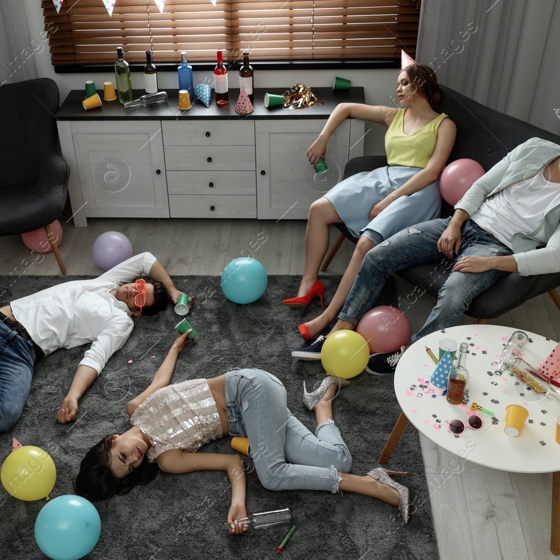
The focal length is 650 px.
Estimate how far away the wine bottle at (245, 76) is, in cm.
339.8
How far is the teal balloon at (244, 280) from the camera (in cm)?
297.1
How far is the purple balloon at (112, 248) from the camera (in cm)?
332.8
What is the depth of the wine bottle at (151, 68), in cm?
352.5
